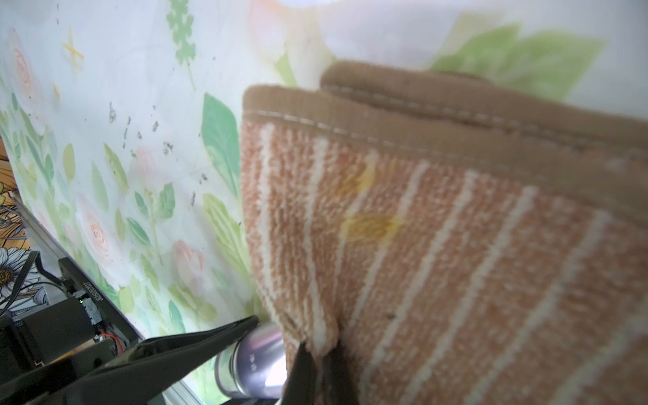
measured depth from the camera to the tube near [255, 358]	5.0 inches.
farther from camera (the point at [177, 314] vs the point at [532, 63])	The point at [177, 314].
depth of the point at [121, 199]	8.2 inches.
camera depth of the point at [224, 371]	5.5 inches.
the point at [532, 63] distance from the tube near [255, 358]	6.4 inches.
